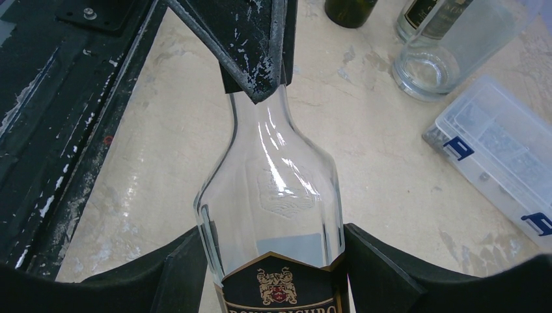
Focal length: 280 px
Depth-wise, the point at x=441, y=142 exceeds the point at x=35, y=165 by 97 mm.
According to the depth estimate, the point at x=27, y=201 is 240 mm from the camera.
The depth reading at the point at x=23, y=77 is 282 mm.
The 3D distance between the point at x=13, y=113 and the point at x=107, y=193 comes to 119 mm.
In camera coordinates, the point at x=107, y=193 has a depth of 260 mm.
